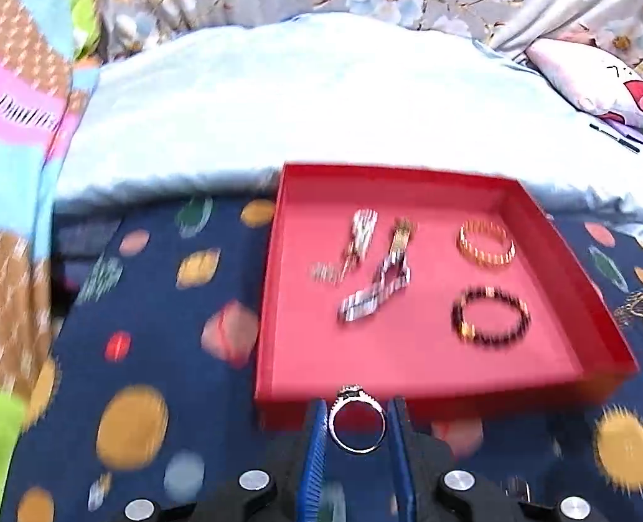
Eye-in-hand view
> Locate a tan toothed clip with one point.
Not in this picture.
